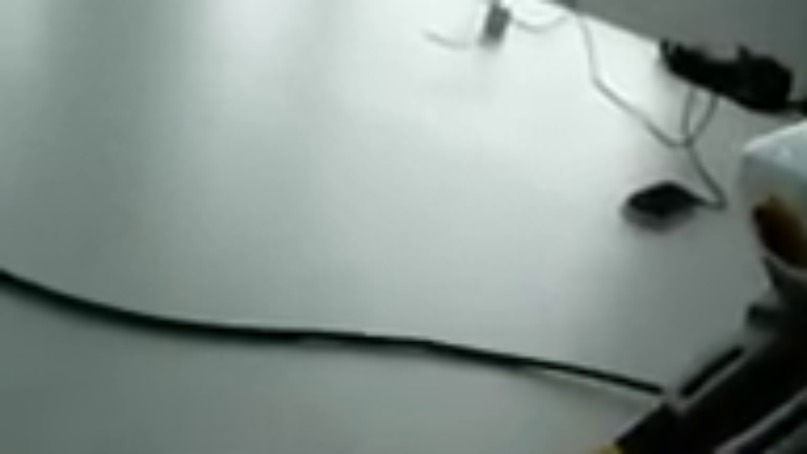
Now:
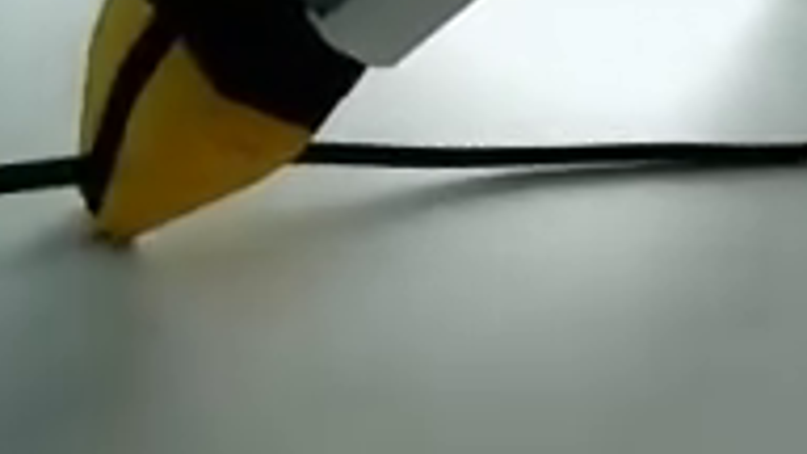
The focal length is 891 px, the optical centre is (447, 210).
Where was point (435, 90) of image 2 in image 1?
out of view
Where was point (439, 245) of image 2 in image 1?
out of view
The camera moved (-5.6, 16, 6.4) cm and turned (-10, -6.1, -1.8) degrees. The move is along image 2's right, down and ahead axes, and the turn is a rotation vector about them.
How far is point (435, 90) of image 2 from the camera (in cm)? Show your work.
In image 1: out of view, so can't triangulate
Depth ≈ 27.2 cm
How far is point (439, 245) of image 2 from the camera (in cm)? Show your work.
In image 1: out of view, so can't triangulate
Depth ≈ 21.0 cm
